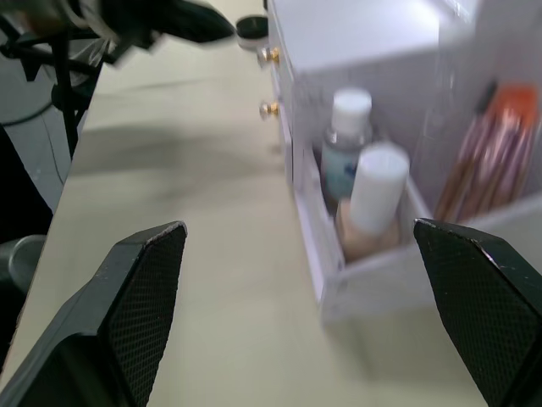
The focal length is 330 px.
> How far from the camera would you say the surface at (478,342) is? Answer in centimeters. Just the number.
7.3
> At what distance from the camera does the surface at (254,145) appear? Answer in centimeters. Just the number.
34.2
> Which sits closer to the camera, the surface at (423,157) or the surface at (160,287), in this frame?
surface at (160,287)
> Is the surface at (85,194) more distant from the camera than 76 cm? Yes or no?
No
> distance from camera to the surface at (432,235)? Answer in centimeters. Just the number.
8.9
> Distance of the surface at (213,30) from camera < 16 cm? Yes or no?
No
